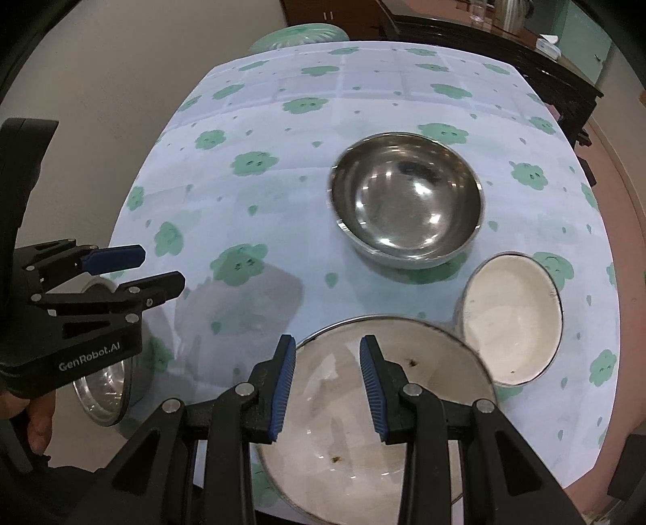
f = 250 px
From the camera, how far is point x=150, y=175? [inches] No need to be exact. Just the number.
13
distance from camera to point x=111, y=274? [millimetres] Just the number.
284
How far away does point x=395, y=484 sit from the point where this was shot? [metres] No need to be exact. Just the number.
0.16
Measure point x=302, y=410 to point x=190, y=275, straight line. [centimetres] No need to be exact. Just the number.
19
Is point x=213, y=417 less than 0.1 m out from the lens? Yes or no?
yes
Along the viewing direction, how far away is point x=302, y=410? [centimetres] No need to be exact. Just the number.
18
